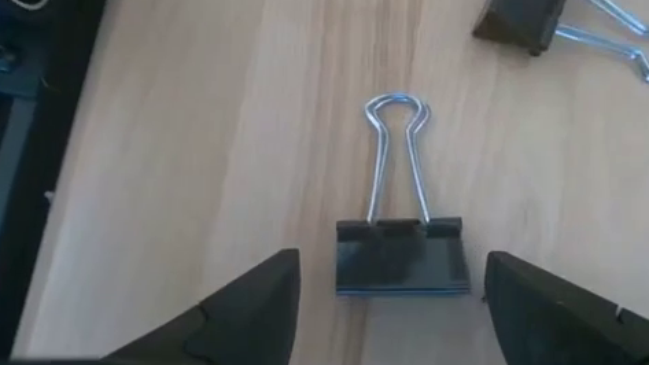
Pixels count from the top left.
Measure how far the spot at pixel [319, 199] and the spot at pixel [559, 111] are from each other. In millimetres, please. 72 millimetres
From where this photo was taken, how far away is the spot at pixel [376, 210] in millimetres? 123 millimetres
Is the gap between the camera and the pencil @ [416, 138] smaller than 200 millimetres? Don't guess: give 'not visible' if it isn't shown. not visible
